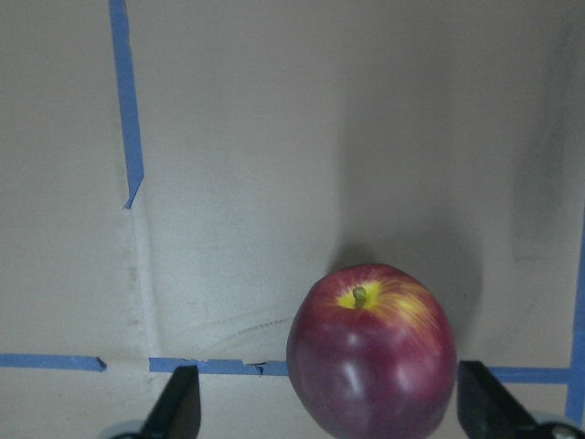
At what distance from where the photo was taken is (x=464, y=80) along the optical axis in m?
0.208

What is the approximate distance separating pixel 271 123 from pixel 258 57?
34mm

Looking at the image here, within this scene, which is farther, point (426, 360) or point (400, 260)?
point (400, 260)

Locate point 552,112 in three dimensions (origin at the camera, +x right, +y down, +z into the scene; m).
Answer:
(0.126, -0.052, 0.206)

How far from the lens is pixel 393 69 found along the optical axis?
211 millimetres

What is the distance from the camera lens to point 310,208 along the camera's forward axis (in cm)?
23.0

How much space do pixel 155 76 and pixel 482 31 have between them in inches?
6.51

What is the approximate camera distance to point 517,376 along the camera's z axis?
237 mm

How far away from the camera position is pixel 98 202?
0.801ft

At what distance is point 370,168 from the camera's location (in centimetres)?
22.2

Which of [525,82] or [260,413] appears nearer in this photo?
[525,82]

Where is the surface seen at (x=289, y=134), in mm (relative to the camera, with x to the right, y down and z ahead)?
(-3, -44, 223)

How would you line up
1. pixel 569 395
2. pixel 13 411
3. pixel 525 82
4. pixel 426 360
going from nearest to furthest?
pixel 426 360, pixel 525 82, pixel 569 395, pixel 13 411

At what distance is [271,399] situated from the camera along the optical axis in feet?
0.849

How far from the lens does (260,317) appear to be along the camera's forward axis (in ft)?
0.813

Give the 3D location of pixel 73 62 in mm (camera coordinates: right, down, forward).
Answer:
(-119, -85, 229)

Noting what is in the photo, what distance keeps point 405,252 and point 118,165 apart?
166 mm

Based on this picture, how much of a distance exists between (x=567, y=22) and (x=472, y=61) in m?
0.045

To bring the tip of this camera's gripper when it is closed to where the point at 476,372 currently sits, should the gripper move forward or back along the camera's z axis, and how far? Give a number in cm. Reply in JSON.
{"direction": "back", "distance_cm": 2.7}

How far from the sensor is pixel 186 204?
0.781ft

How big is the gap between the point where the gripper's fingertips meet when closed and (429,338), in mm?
53

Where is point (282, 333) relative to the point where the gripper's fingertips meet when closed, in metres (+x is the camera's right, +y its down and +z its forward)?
(-0.018, 0.009, 0.088)

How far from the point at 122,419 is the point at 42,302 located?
0.300 ft

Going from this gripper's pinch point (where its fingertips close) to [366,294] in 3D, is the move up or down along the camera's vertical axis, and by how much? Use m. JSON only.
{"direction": "up", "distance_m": 0.023}

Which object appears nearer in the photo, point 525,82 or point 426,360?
point 426,360

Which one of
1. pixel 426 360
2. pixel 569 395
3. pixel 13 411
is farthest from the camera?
pixel 13 411

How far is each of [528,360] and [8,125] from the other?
321 mm
